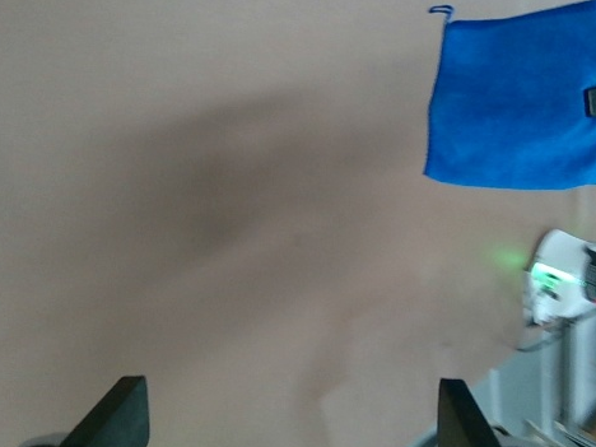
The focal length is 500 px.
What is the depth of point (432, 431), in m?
1.022
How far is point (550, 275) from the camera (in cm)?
110.3
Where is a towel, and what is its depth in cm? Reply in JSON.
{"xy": [522, 91], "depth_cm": 37.6}
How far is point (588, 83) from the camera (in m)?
0.359
